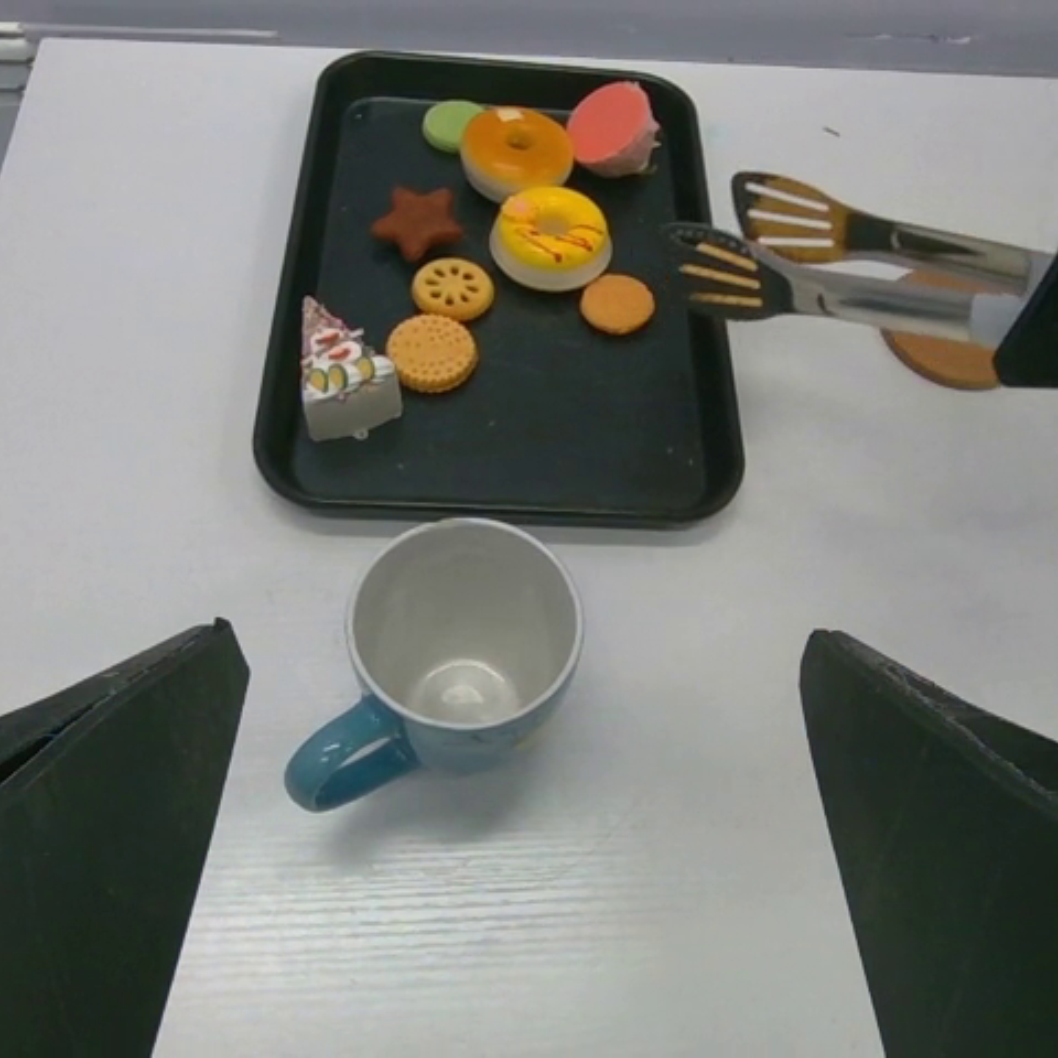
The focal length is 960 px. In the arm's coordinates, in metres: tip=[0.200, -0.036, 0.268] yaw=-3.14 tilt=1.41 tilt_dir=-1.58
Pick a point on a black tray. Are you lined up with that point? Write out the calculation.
Black tray: pixel (585, 435)
Spot straight below the gripper: (487, 910)
Offset right in the image ~ 0.040 m
Offset up in the image ~ 0.236 m
Image right, in the arm's axes = (cos(yaw), sin(yaw)) = (cos(-3.14), sin(-3.14)) = (-1.000, -0.002)
Image up, in the arm's axes = (-sin(yaw), cos(yaw)) = (0.002, -1.000)
Move = offset right * image right + offset up * image up = 0.040 * (-1.000, -0.002) + 0.236 * (0.002, -1.000) = (-0.040, -0.236) m
Goal = tip + move = (0.200, -0.036) + (-0.040, -0.236) = (0.160, -0.272) m
Distance to move = sqrt((-0.040)**2 + (-0.236)**2) = 0.239 m
Lined up (within 0.02 m)? 0.239 >= 0.02, so no
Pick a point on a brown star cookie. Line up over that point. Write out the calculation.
Brown star cookie: pixel (415, 225)
Spot straight below the gripper: (487, 910)
Offset right in the image ~ -0.057 m
Offset up in the image ~ 0.364 m
Image right, in the arm's axes = (cos(yaw), sin(yaw)) = (cos(-3.14), sin(-3.14)) = (-1.000, -0.002)
Image up, in the arm's axes = (-sin(yaw), cos(yaw)) = (0.002, -1.000)
Move = offset right * image right + offset up * image up = -0.057 * (-1.000, -0.002) + 0.364 * (0.002, -1.000) = (0.058, -0.364) m
Goal = tip + move = (0.200, -0.036) + (0.058, -0.364) = (0.258, -0.400) m
Distance to move = sqrt(0.058**2 + (-0.364)**2) = 0.369 m
Lined up already (within 0.02 m)? 0.369 >= 0.02, so no
